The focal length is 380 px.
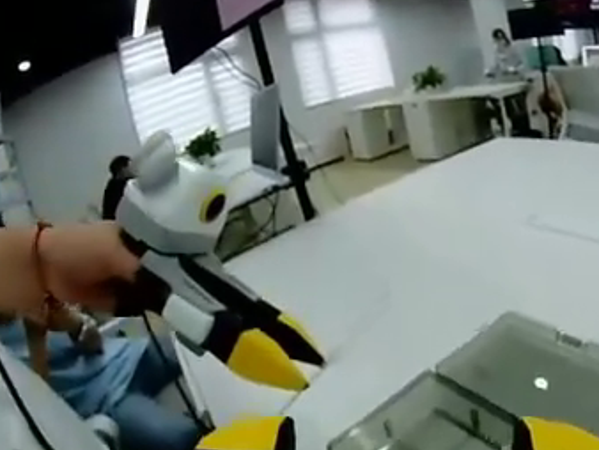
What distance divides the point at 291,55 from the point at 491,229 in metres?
5.073

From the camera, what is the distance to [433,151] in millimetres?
3845

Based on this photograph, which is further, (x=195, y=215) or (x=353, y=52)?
(x=353, y=52)

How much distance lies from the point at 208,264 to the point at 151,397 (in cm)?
94.1

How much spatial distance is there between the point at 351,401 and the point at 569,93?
2183 millimetres

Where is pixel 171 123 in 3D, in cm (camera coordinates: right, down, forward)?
(-175.4, -132.9, 466.4)

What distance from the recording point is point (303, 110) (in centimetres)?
517.8

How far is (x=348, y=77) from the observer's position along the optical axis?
5310 mm

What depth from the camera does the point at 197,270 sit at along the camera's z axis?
0.952ft

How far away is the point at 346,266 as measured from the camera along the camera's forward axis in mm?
639

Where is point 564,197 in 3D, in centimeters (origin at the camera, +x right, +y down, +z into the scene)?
(50.9, -6.4, 59.9)

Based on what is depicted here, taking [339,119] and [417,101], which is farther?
[339,119]

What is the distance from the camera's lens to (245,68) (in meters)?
4.868

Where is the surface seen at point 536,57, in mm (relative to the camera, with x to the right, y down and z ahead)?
(2261, -1800, 2993)

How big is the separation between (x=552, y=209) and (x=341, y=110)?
5.043m

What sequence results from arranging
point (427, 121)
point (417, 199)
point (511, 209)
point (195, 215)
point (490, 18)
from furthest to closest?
point (490, 18) → point (427, 121) → point (417, 199) → point (511, 209) → point (195, 215)

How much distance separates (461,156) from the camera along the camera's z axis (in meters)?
1.086

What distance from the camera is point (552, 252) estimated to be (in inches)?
17.85

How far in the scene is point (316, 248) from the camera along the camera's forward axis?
75.7 centimetres

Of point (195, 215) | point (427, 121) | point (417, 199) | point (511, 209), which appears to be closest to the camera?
point (195, 215)

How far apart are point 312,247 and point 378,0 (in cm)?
590.1

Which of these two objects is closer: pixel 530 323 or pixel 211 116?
pixel 530 323

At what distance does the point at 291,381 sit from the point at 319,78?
544.4 centimetres
